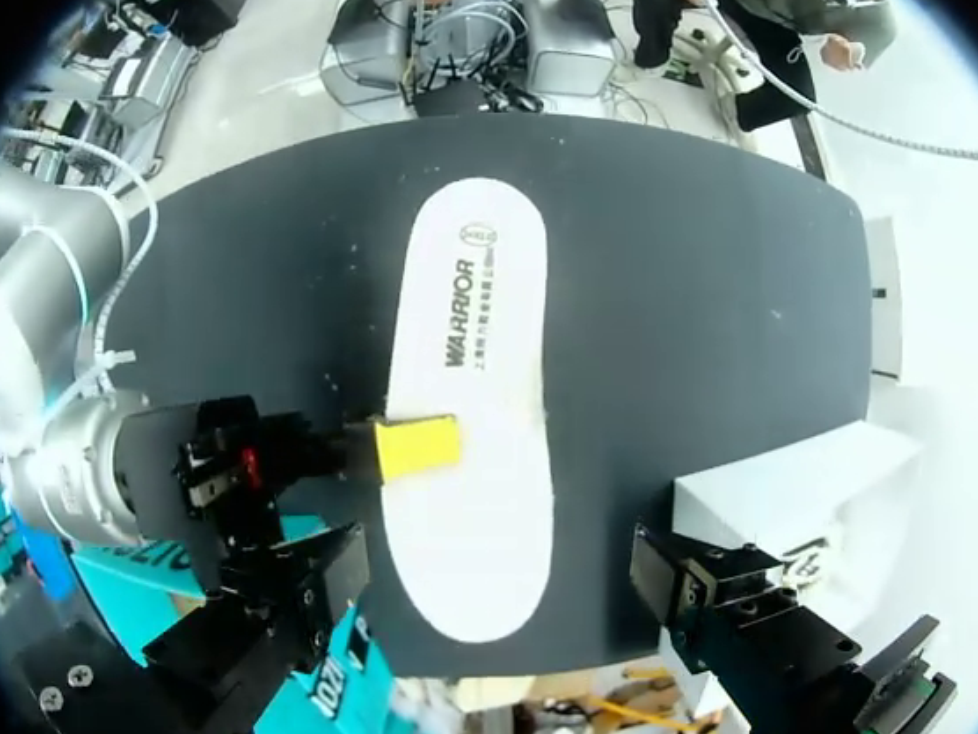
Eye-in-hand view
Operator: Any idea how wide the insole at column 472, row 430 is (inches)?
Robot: 2.9 inches
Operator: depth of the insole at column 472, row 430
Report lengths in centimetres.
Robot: 17.0 centimetres
